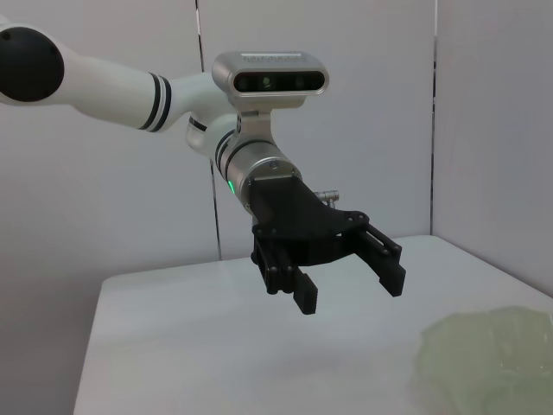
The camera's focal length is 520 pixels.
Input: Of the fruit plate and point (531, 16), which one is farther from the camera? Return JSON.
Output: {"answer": "point (531, 16)"}
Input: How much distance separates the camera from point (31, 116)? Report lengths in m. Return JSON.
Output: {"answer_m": 0.796}
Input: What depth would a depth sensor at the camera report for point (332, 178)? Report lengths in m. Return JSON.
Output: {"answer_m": 0.944}
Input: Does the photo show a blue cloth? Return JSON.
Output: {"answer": false}
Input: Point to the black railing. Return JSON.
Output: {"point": null}
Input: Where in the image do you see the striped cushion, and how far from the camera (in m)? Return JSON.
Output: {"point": null, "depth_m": null}
